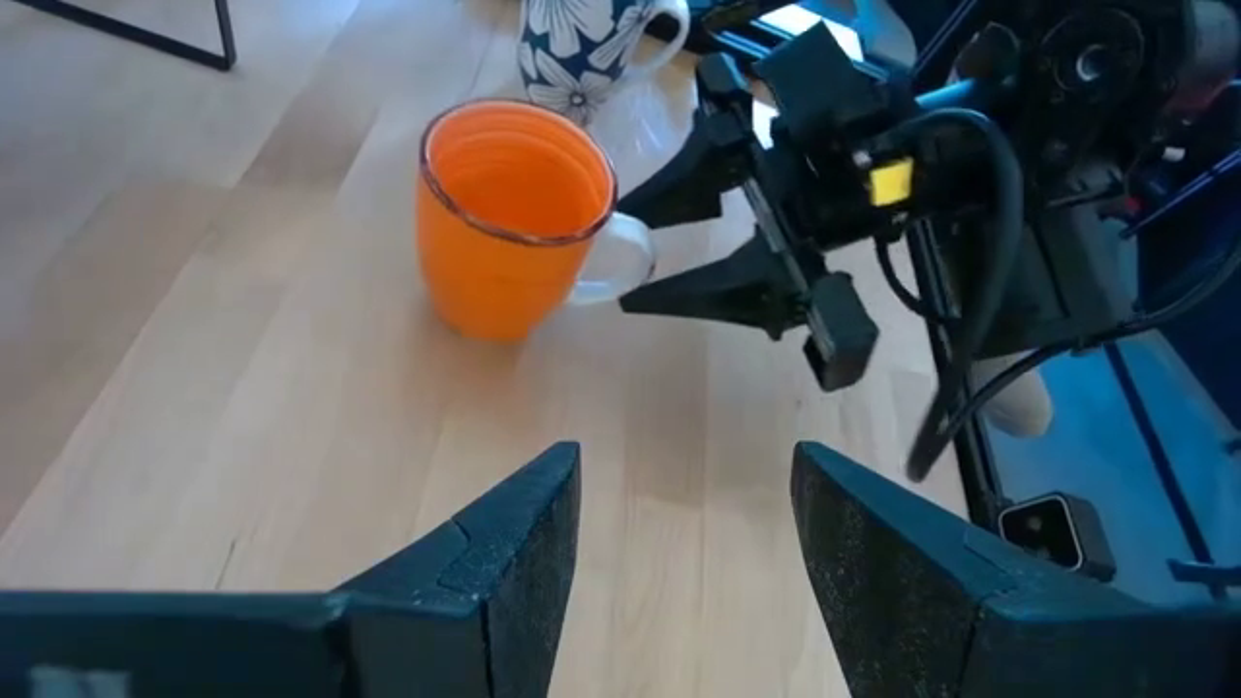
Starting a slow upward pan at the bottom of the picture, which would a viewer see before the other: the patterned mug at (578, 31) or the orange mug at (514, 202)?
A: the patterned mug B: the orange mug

B: the orange mug

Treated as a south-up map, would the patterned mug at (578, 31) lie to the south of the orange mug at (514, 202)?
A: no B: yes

B: yes

